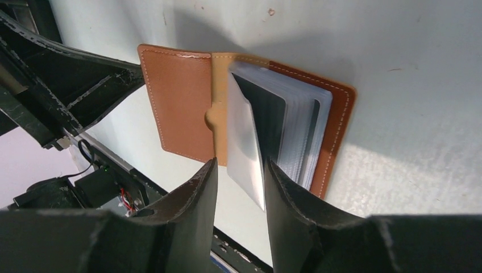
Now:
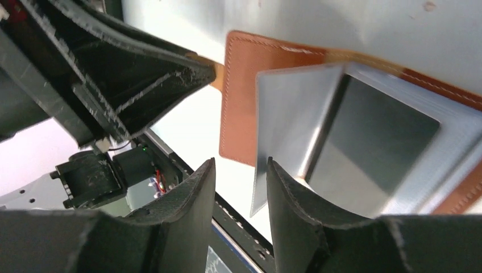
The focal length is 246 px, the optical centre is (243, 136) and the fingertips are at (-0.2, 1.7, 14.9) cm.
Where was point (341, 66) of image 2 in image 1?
[226, 65]
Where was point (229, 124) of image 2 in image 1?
[162, 121]
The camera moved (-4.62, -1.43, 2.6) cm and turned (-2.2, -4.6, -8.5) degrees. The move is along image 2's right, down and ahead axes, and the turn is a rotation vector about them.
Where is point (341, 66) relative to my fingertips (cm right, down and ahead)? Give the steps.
Match in image 1: (226, 65)
Lens distortion: small
With the camera's turn undone = (226, 65) rotated by (2.2, 4.6, 8.5) degrees = (257, 54)
Parallax in x = 257 − 341 = -84 px
Pixels from centre = 257 − 243 = 14 px
Depth = (focal length × move right − pixels from centre × move ahead) / parallax = (246 × (-4.62) − 14 × 2.6) / (-84) = (-1136.52 − 36.4) / (-84) = -1172.92 / (-84) = 14.0 cm
Right of the camera = (x − centre x) × depth / focal length = (341 − 243) × 14.0 / 246 = 5.6 cm
Down from the camera = (y − centre y) × depth / focal length = (66 − 136) × 14.0 / 246 = -4.0 cm
Offset = (right, down, depth) − fingertips = (5.6, -4.0, 14.0) − (-0.2, 1.7, 14.9) = (5.8, -5.7, -0.9) cm
Between the fingers? no
